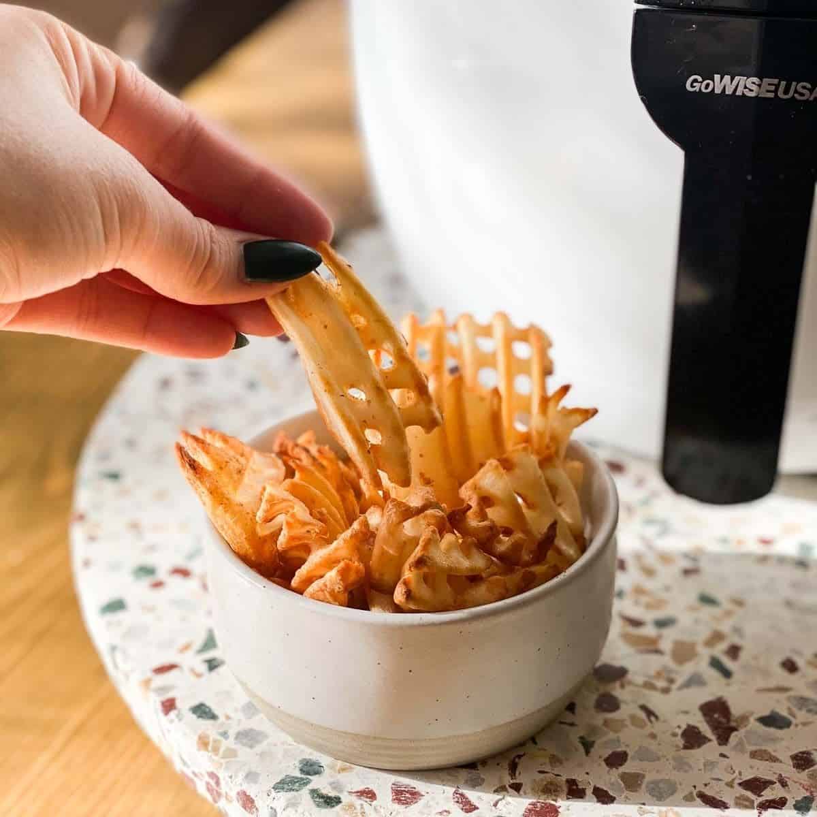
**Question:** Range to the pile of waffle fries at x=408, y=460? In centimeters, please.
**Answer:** 43.0 centimeters

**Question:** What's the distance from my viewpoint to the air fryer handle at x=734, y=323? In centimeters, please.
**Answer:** 48.7 centimeters

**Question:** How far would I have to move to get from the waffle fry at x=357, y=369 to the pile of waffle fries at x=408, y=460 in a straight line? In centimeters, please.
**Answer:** 2.8 centimeters

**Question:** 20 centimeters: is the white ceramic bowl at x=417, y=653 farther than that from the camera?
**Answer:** Yes

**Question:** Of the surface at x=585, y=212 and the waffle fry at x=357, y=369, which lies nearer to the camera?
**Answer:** The waffle fry at x=357, y=369

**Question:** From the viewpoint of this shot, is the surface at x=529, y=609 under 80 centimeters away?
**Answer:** Yes

